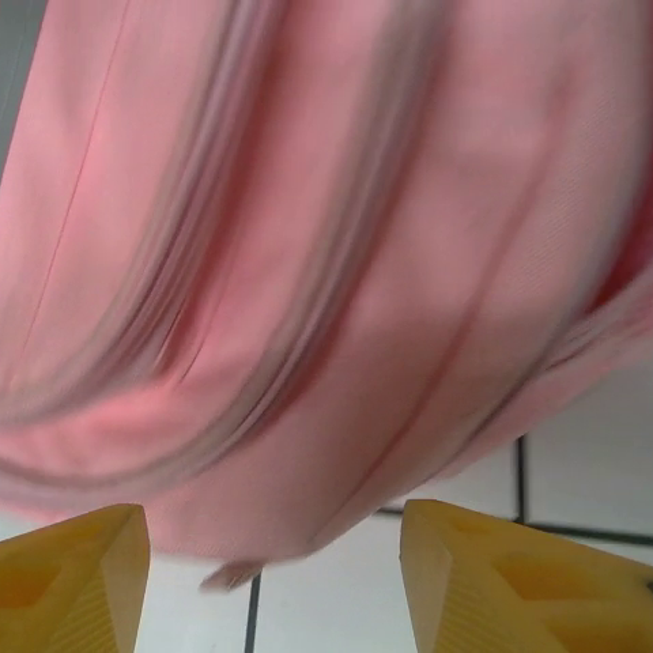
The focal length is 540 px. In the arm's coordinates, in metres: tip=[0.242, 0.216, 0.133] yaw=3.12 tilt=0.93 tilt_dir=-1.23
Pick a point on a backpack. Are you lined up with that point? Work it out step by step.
Backpack: pixel (230, 265)
Where the gripper would land, going straight down: (419, 536)
Gap right in the picture ≈ -0.013 m
Gap up in the picture ≈ 0.059 m
Picture right, in the arm's axes = (cos(yaw), sin(yaw)) = (cos(3.12), sin(3.12)) = (-1.000, 0.022)
Picture up, in the arm's axes = (-sin(yaw), cos(yaw)) = (-0.022, -1.000)
Move = gap right × picture right + gap up × picture up = -0.013 × (-1.000, 0.022) + 0.059 × (-0.022, -1.000) = (0.012, -0.059) m
Target = tip + move = (0.242, 0.216) + (0.012, -0.059) = (0.254, 0.157) m
Length of the move = √(0.012² + (-0.059)²) = 0.060 m
Lined up (within 0.02 m)? 0.060 ≥ 0.02, so no
